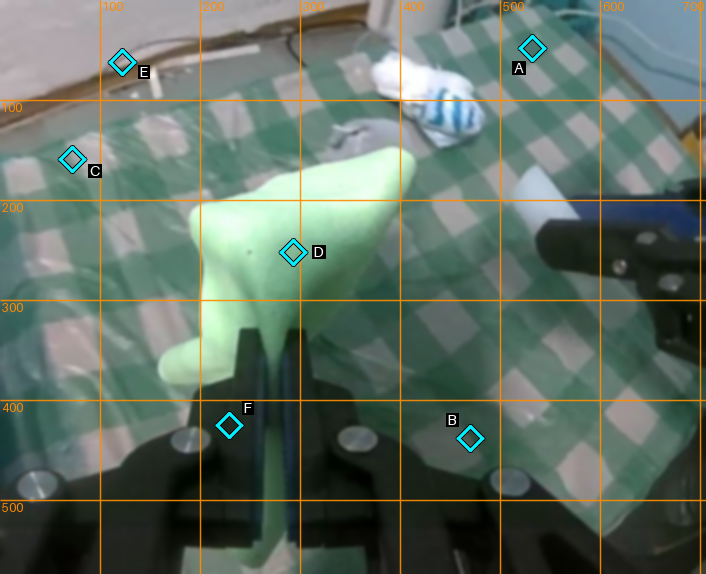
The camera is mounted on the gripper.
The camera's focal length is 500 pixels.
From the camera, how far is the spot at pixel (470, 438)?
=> Approx. 28.1 cm.
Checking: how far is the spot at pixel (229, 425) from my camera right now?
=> Approx. 8.8 cm.
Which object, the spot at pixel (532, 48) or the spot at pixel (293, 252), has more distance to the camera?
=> The spot at pixel (532, 48).
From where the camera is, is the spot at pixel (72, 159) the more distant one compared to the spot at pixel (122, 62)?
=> No.
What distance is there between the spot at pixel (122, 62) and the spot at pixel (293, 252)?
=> Approx. 87.0 cm.
